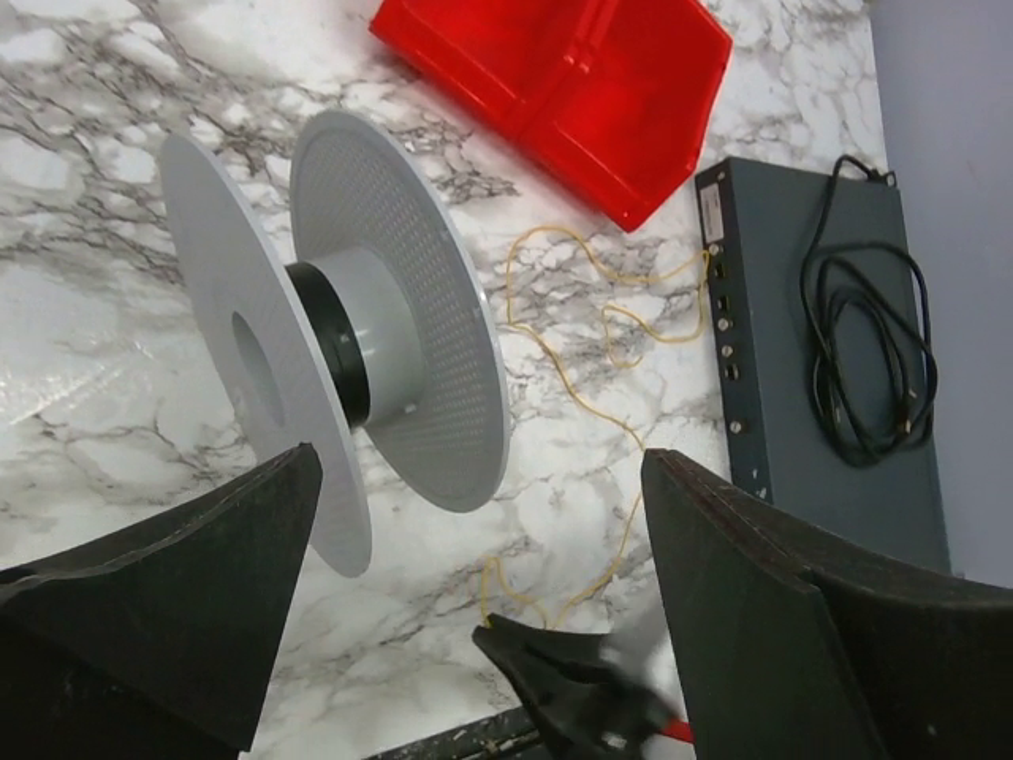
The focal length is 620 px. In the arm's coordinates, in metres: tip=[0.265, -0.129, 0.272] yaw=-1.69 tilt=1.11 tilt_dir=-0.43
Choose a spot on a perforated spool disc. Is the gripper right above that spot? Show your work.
Perforated spool disc: pixel (250, 317)
Spot straight below the gripper: (269, 474)
Offset right in the picture ≈ -0.037 m
Offset up in the picture ≈ 0.059 m
Picture right, in the arm's axes = (cos(yaw), sin(yaw)) = (cos(-1.69), sin(-1.69)) = (-0.119, -0.993)
Picture up, in the arm's axes = (-sin(yaw), cos(yaw)) = (0.993, -0.119)
Move = offset right × picture right + offset up × picture up = -0.037 × (-0.119, -0.993) + 0.059 × (0.993, -0.119) = (0.063, 0.030) m
Goal = tip + move = (0.265, -0.129) + (0.063, 0.030) = (0.328, -0.099) m
Length of the move = √(0.063² + 0.030²) = 0.070 m
Lined up (within 0.02 m)? 0.070 ≥ 0.02, so no
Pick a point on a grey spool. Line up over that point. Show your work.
Grey spool: pixel (371, 228)
Spot straight below the gripper: (269, 474)
Offset right in the picture ≈ 0.010 m
Offset up in the picture ≈ 0.106 m
Picture right, in the arm's axes = (cos(yaw), sin(yaw)) = (cos(-1.69), sin(-1.69)) = (-0.119, -0.993)
Picture up, in the arm's axes = (-sin(yaw), cos(yaw)) = (0.993, -0.119)
Move = offset right × picture right + offset up × picture up = 0.010 × (-0.119, -0.993) + 0.106 × (0.993, -0.119) = (0.104, -0.023) m
Goal = tip + move = (0.265, -0.129) + (0.104, -0.023) = (0.369, -0.152) m
Length of the move = √(0.104² + (-0.023)²) = 0.107 m
Lined up before moving (within 0.02 m)? 0.107 ≥ 0.02, so no
